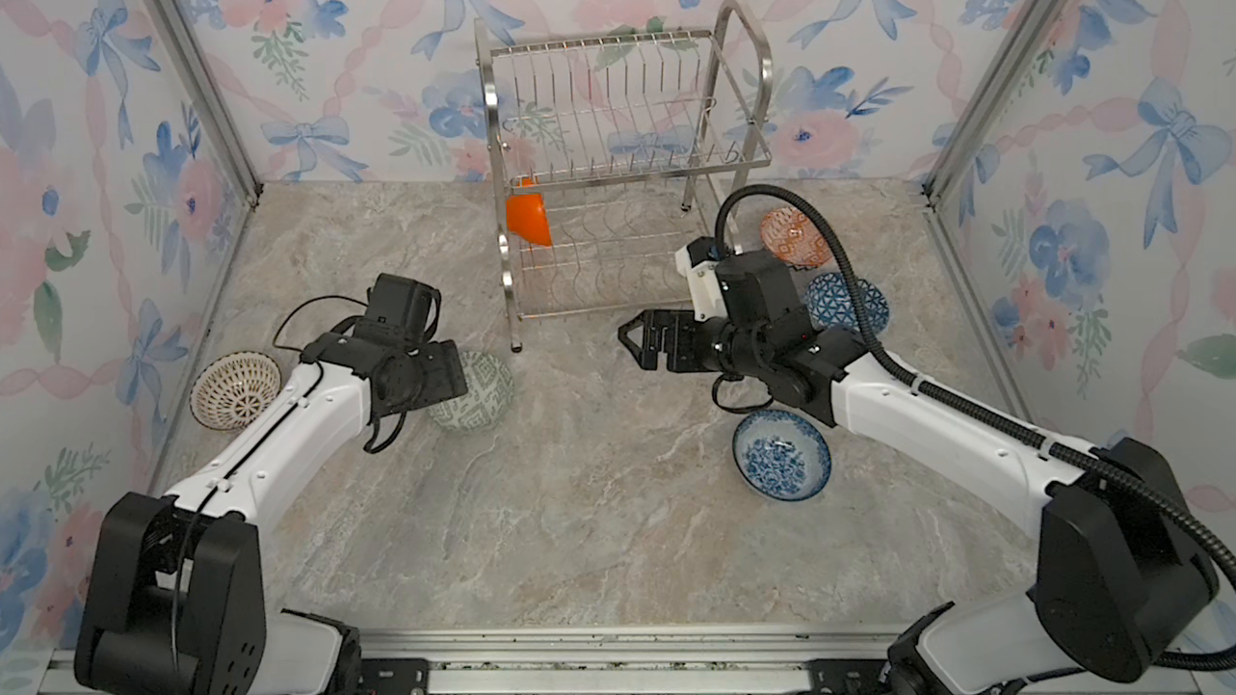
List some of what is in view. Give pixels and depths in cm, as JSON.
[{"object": "blue floral ceramic bowl", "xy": [779, 454], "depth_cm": 91.5}]
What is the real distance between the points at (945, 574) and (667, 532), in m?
0.324
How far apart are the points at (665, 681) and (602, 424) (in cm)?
30.2
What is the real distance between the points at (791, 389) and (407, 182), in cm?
79.6
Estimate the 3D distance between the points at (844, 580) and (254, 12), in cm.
106.0
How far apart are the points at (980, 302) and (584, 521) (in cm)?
73.3
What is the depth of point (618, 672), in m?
0.786
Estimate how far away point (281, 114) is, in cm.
114.5
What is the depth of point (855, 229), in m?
1.168
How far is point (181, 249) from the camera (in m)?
1.063
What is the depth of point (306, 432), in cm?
53.4
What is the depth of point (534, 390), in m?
0.987
